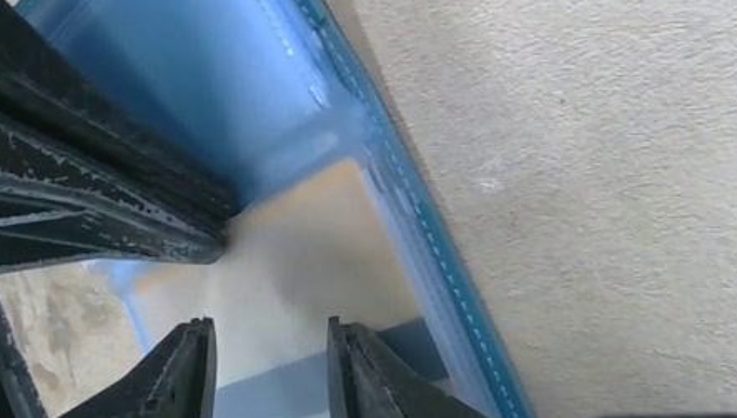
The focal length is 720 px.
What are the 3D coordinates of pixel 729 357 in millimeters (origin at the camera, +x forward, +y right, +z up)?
(131, 61, -25)

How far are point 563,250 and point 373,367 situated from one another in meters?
0.048

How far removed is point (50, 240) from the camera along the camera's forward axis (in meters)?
0.159

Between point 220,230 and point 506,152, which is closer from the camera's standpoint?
point 506,152

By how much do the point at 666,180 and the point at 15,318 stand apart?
213 mm

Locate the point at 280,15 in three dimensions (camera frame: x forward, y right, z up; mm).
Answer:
(149, -19, 41)

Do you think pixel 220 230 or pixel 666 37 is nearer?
pixel 666 37

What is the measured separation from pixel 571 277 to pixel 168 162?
0.085 metres

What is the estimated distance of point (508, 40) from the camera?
0.138 metres

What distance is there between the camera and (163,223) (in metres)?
0.153

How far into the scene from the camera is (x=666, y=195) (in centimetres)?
13.1

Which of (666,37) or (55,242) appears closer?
(666,37)

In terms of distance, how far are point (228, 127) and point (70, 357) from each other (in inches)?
4.57

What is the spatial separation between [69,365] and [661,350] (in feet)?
0.592

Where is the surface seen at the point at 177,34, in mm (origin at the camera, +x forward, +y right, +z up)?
(161, -44, 40)

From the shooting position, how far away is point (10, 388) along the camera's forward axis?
0.255 metres

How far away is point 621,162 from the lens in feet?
0.436

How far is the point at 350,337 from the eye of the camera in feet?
0.437

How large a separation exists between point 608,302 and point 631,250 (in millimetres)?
11

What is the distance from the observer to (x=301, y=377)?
6.71 inches

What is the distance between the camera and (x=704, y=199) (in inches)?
5.04
